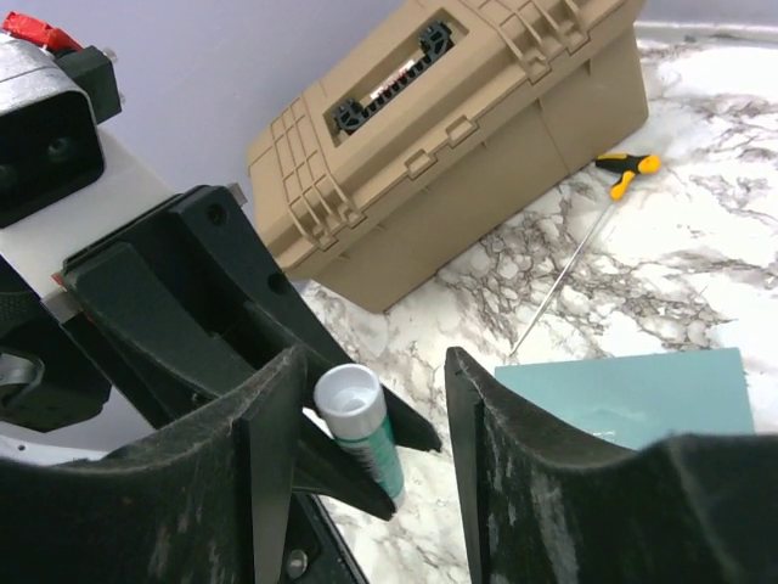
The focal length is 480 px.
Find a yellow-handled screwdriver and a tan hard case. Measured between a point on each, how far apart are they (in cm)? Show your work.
Yellow-handled screwdriver: at (627, 164), depth ~ 51.2 cm
Tan hard case: at (362, 212), depth ~ 48.1 cm
Gap in the image plane ~ 29.0 cm
Depth gap = 51.2 - 48.1 = 3.1 cm
Straight-line distance = sqrt(gap in the image plane**2 + depth gap**2) = sqrt(29.0**2 + 3.1**2) = 29.2 cm
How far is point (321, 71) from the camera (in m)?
0.68
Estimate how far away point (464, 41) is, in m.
0.44
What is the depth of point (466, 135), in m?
0.45
